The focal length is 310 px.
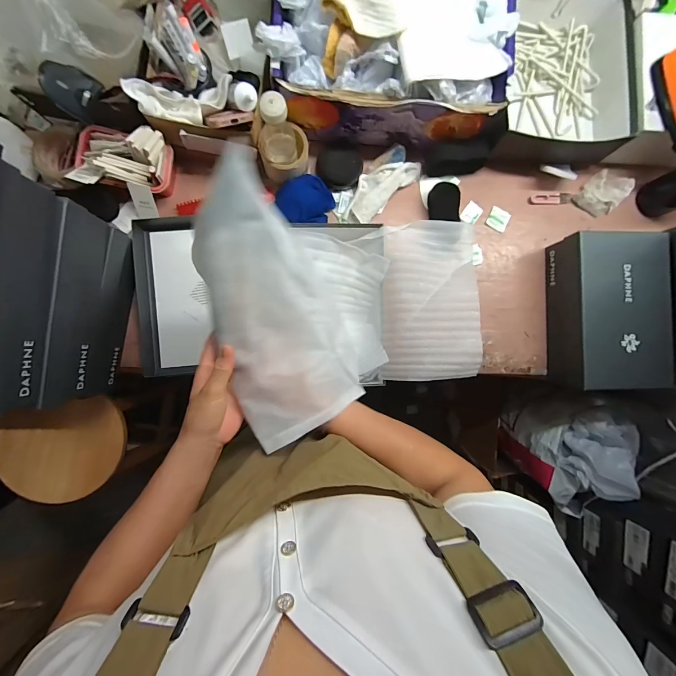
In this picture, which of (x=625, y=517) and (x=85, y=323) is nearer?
(x=85, y=323)

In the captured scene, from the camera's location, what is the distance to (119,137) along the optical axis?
575 mm

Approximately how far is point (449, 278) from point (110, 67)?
648mm

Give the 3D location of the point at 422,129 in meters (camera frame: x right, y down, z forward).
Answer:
(0.159, -0.391, 0.590)

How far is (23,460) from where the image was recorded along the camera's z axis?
0.684 meters

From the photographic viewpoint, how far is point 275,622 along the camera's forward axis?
0.654ft

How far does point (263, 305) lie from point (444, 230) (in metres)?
0.388

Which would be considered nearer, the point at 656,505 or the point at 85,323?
the point at 85,323

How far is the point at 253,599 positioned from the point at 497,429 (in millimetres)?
944

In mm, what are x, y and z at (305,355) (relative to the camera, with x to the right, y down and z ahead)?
(-39, 21, 371)

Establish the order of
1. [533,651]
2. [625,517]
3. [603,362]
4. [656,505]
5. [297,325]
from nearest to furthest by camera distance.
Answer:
[533,651] → [297,325] → [603,362] → [625,517] → [656,505]

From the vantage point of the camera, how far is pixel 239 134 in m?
0.549

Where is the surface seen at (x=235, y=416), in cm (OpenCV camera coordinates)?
(-12.5, 9.6, 38.6)

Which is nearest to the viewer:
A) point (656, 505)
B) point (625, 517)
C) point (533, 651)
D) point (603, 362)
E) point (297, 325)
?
point (533, 651)

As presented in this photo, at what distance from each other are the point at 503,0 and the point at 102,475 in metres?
1.194

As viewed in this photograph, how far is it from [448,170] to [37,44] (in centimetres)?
68.1

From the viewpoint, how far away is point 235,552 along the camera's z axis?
0.248m

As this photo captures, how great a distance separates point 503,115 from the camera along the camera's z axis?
563 millimetres

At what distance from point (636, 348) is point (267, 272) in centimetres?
67.3

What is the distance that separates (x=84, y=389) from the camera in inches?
20.63

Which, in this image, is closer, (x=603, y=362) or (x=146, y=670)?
(x=146, y=670)

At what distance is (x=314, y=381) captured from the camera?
374mm

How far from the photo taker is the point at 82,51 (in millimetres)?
448
